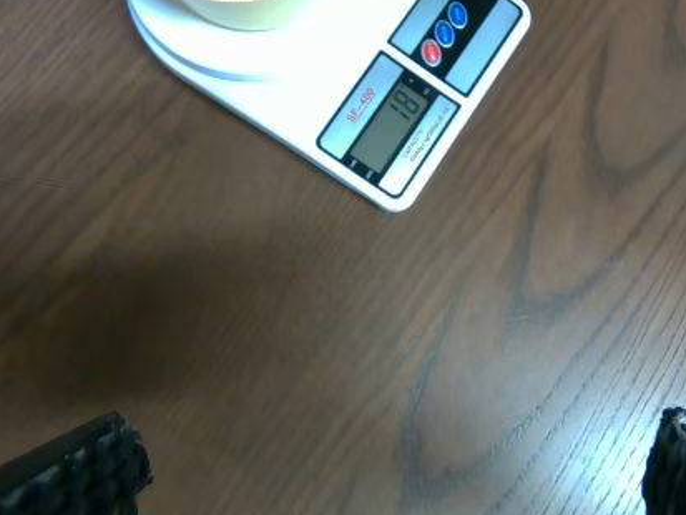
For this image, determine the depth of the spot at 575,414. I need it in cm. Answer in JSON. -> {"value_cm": 28.4}
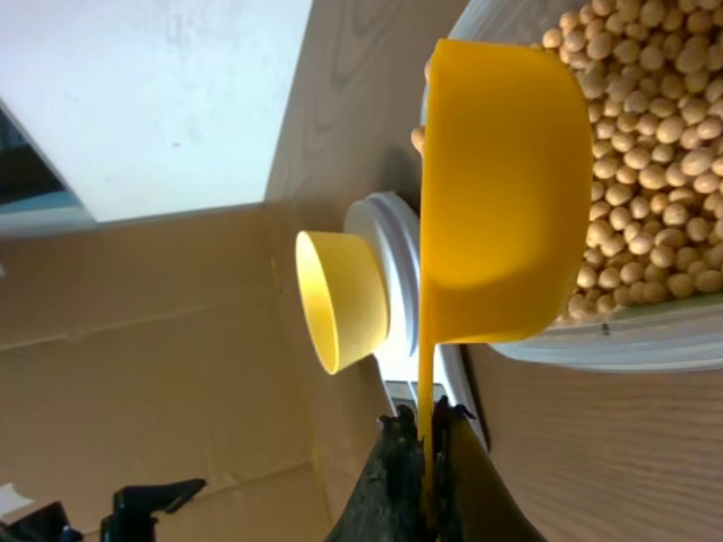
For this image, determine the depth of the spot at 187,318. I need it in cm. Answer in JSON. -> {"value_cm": 116.1}
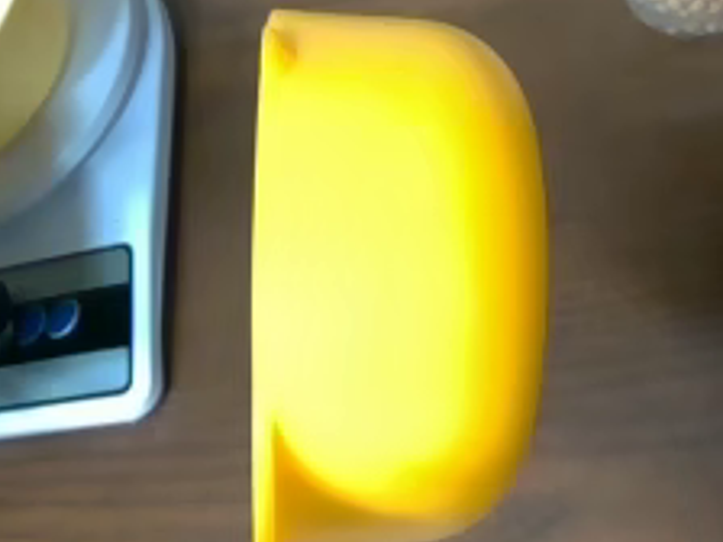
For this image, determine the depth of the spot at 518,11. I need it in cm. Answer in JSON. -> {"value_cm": 38.5}
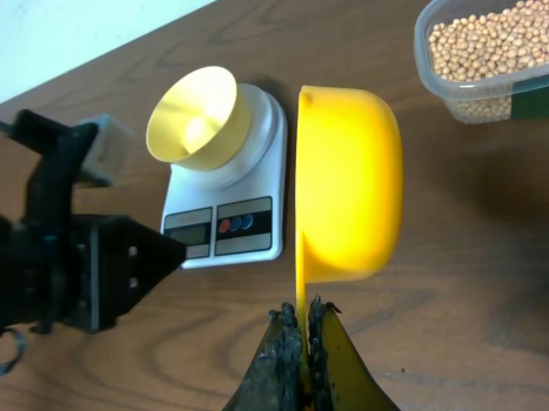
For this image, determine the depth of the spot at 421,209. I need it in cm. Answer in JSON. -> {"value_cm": 32.6}
